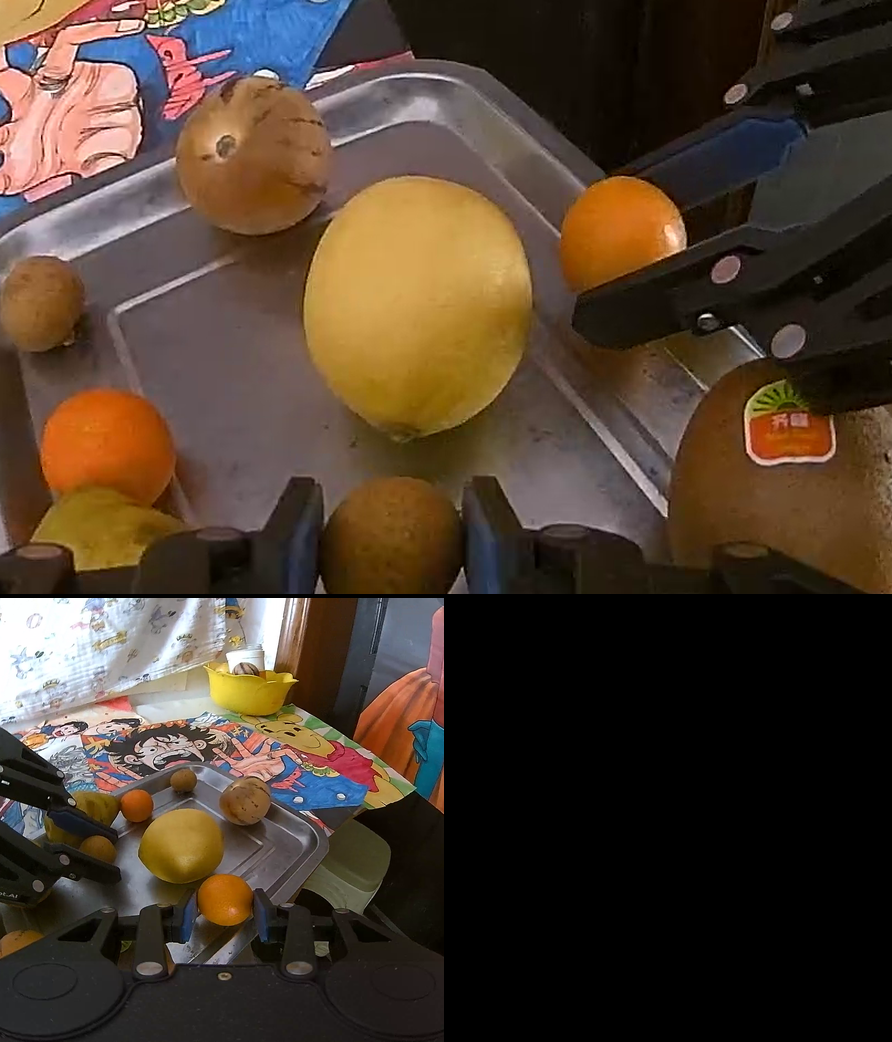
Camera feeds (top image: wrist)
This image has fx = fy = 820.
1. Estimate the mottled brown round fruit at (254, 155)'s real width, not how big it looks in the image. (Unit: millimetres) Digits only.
48
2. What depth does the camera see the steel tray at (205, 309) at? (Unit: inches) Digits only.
9.5
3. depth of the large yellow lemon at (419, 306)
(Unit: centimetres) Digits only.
17.5
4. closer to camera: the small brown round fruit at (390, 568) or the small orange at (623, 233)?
small brown round fruit
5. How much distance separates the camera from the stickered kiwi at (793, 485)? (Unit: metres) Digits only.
0.132
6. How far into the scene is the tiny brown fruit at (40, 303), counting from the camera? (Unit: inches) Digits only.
8.8
